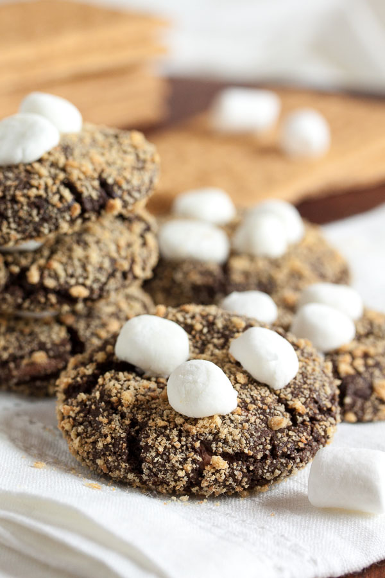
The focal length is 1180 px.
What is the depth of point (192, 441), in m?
0.25
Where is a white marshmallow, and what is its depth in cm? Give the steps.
Position in the image: (153, 344)
Endpoints: (117, 337), (188, 352)
Apparent span = √((188 - 117)² + (352 - 337)²) = 73 px
Actual span ≈ 1.6 cm
Distance from the camera = focal length · actual span / apparent span = 1180 · 1.6 / 73 = 25.9 cm
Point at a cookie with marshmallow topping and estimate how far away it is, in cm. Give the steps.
Position in the image: (197, 410)
Endpoints: (57, 412), (336, 408)
Apparent span = √((336 - 57)² + (412 - 408)²) = 279 px
Actual span ≈ 6.0 cm
Distance from the camera = focal length · actual span / apparent span = 1180 · 6.0 / 279 = 25.4 cm
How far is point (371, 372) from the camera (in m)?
0.29
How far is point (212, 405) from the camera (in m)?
0.25
